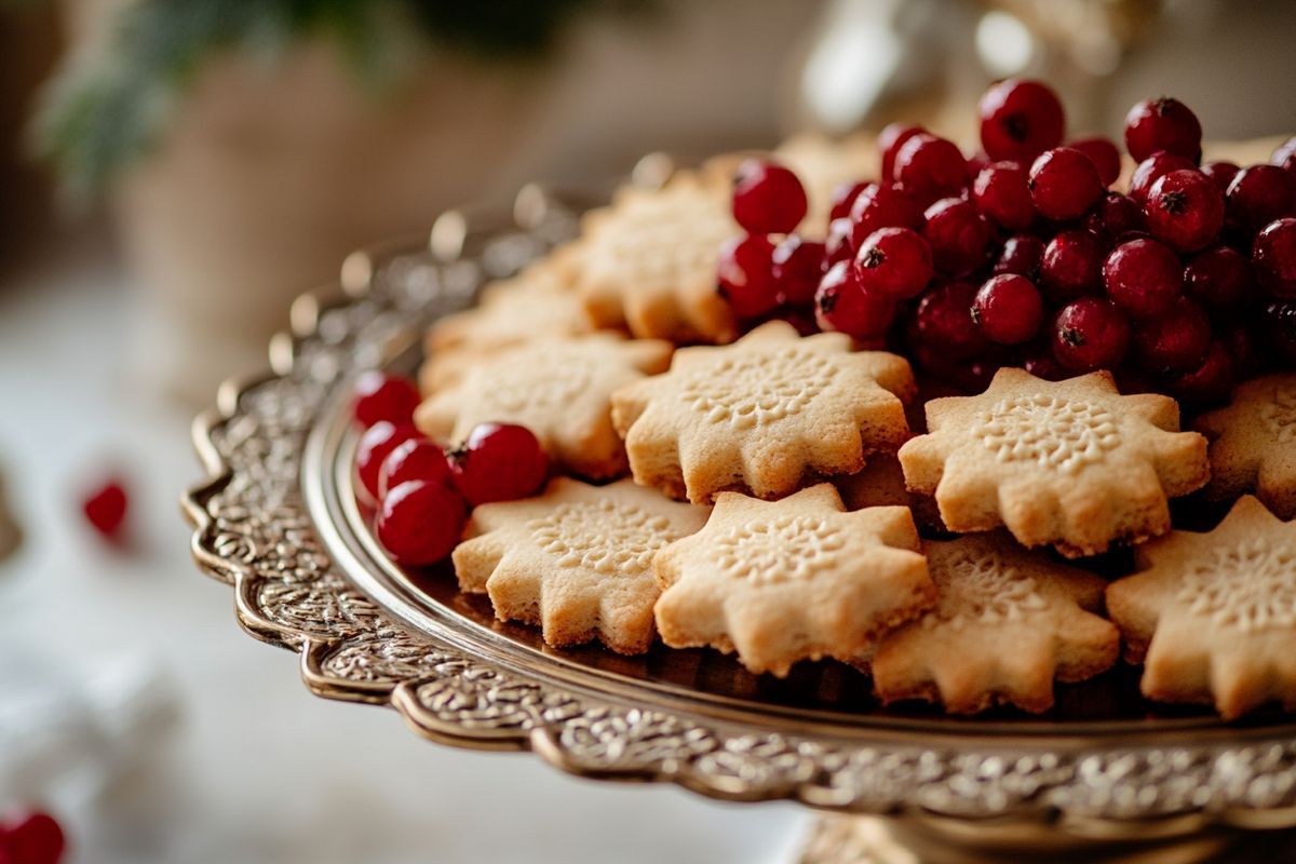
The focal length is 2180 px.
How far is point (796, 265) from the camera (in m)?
0.37
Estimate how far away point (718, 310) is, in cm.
38.7
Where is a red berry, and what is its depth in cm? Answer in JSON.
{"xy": [499, 463], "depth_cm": 36.2}
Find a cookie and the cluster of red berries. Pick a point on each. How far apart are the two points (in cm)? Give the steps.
Cookie: pixel (1055, 462), depth ≈ 32.5 cm
Cluster of red berries: pixel (433, 470), depth ≈ 37.2 cm
Gap in the image plane ≈ 9.8 cm
Depth gap = 37.2 - 32.5 = 4.7 cm
Distance = √(gap in the image plane² + depth gap²) = √(9.8² + 4.7²) = 10.9 cm
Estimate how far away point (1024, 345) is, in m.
0.35
